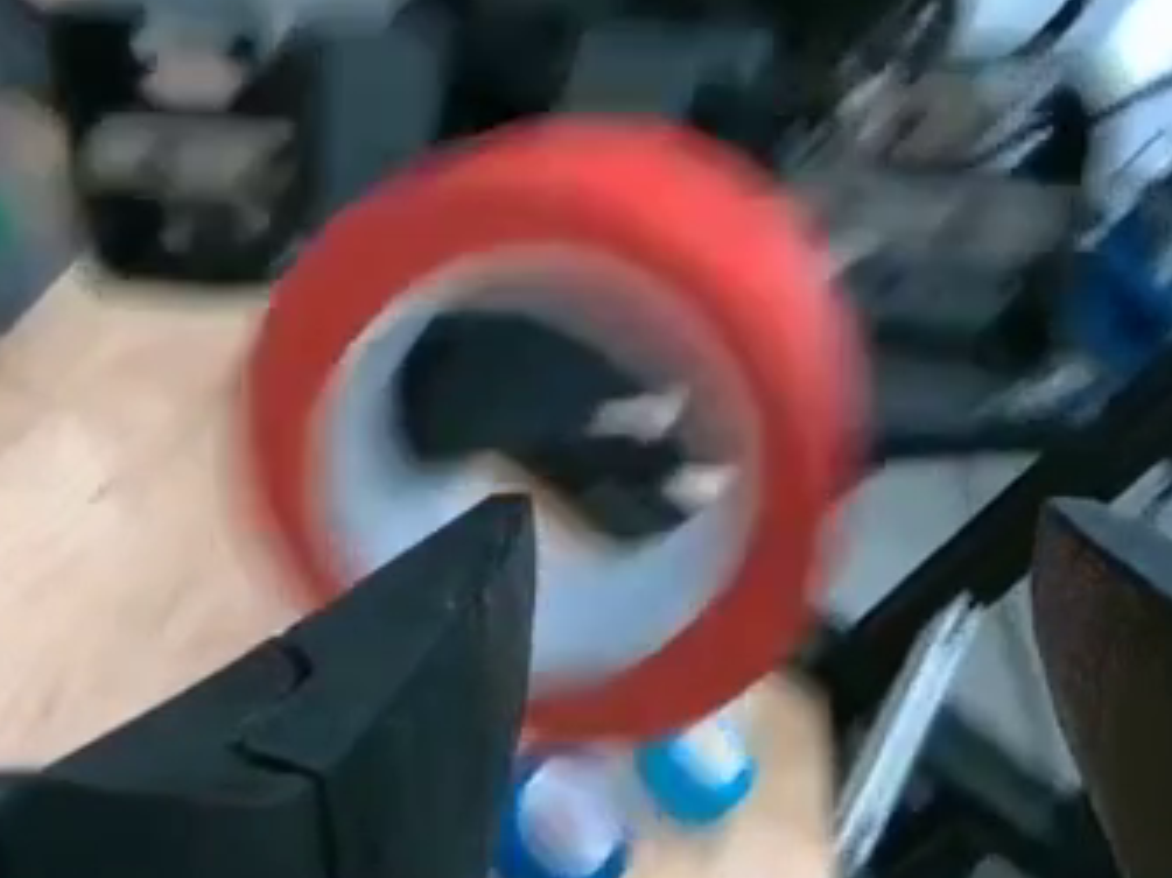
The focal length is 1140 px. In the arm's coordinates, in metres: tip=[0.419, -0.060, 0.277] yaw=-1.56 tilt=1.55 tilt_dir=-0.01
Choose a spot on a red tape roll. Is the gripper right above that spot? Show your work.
Red tape roll: pixel (610, 194)
Spot straight below the gripper: (775, 531)
Offset right in the picture ≈ -0.033 m
Offset up in the picture ≈ 0.003 m
Picture right, in the arm's axes = (cos(yaw), sin(yaw)) = (cos(-1.56), sin(-1.56)) = (0.011, -1.000)
Picture up, in the arm's axes = (-sin(yaw), cos(yaw)) = (1.000, 0.011)
Move = offset right * picture right + offset up * picture up = -0.033 * (0.011, -1.000) + 0.003 * (1.000, 0.011) = (0.003, 0.033) m
Target = tip + move = (0.419, -0.060) + (0.003, 0.033) = (0.422, -0.027) m
Distance to move = sqrt(0.003^2 + 0.033^2) = 0.033 m
Lined up (within 0.02 m)? 0.033 >= 0.02, so no
